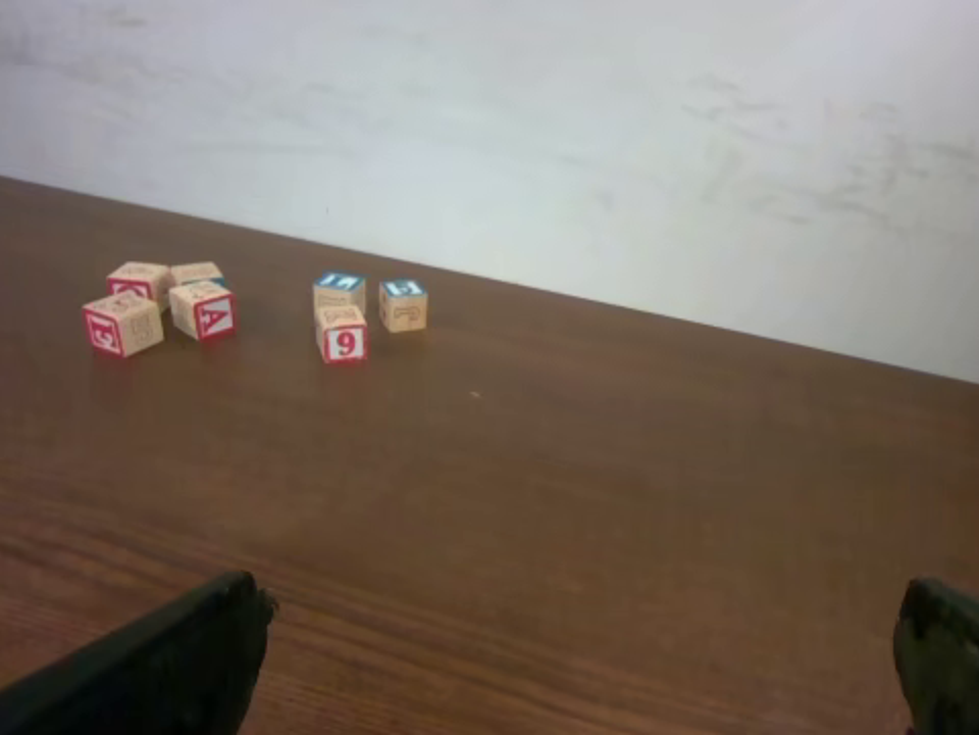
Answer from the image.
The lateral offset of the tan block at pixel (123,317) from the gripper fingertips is 11.6 in left.
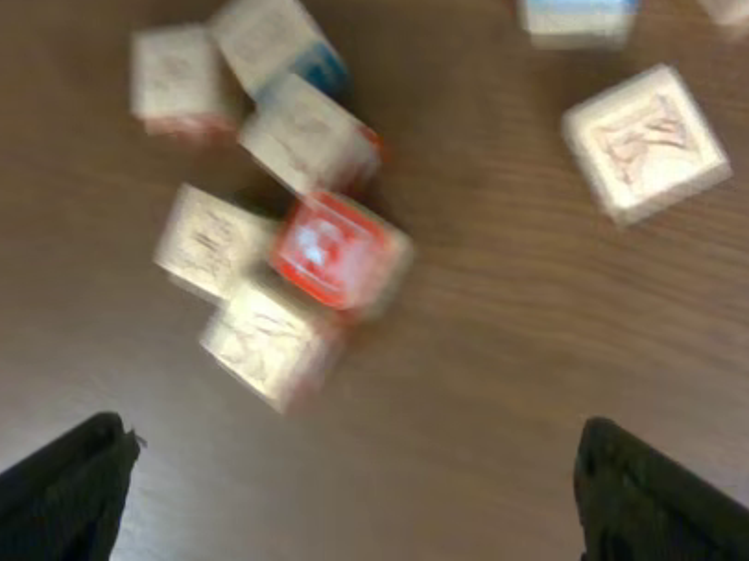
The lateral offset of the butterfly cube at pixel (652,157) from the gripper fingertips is 3.3 in right.
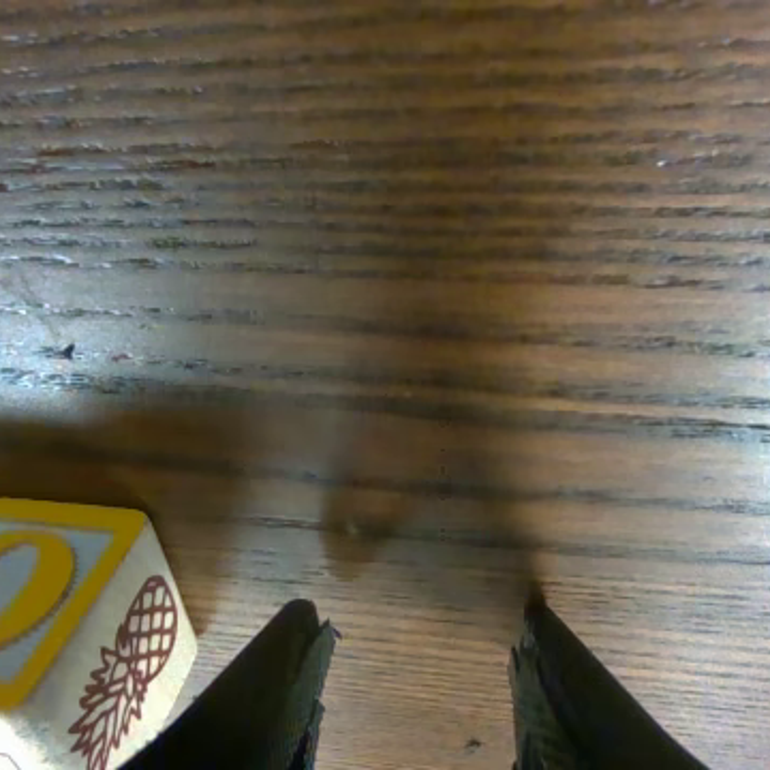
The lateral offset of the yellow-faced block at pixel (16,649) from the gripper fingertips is 1.8 in left.
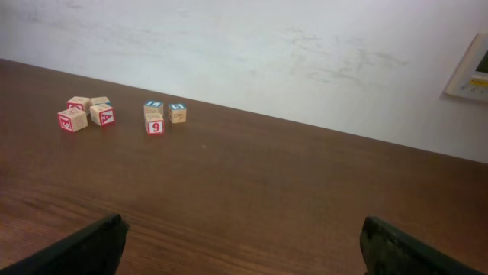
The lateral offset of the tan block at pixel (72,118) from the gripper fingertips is 11.6 in left.
